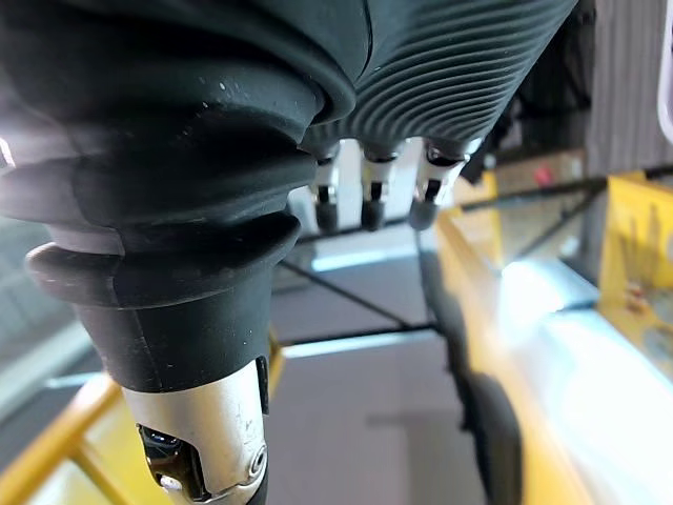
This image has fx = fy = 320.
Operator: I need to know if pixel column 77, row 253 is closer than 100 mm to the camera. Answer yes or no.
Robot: yes
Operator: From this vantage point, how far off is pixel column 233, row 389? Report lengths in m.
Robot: roughly 0.069 m
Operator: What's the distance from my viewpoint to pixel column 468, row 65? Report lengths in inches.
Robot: roughly 2.6 in
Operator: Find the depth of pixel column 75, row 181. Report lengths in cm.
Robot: roughly 4.0 cm
